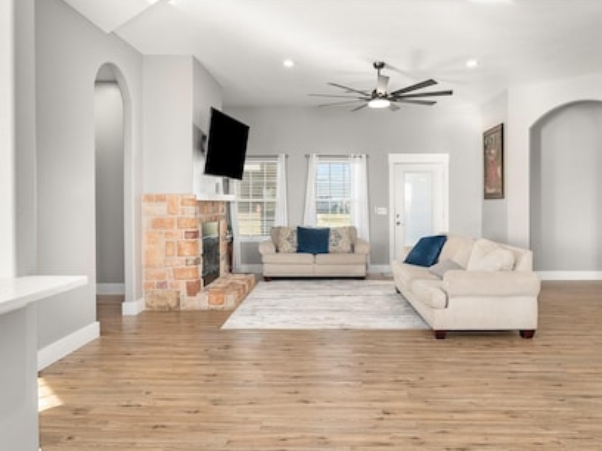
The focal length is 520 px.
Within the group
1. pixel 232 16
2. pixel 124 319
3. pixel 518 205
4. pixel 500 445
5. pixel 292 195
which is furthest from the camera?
pixel 292 195

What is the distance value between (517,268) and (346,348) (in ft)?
5.76

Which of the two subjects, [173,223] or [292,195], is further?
[292,195]

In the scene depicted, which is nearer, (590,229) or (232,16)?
(232,16)

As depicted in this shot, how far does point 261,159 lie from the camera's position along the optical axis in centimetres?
906

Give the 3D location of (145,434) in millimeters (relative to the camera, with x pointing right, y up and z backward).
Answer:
(-798, -1075, -2795)

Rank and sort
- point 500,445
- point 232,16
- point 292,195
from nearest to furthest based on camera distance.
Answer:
point 500,445 → point 232,16 → point 292,195

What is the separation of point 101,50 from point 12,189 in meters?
3.14

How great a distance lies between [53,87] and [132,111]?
5.33 ft

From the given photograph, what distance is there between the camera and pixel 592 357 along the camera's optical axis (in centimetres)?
399

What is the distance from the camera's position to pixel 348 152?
904cm

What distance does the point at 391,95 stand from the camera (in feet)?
20.3

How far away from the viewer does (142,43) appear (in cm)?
545

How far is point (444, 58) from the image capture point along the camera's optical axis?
19.4 ft

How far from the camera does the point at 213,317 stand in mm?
5535

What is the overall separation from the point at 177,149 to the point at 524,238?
4.81 meters

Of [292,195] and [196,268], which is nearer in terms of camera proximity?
[196,268]

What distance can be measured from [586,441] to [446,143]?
694 cm

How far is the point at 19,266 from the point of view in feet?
7.17

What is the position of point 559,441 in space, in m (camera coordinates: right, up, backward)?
(1.31, -1.09, -2.60)

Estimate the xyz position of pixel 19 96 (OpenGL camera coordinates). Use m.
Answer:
(-1.13, 0.53, -2.16)

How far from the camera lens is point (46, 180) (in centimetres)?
404

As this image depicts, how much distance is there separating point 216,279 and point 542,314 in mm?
3944
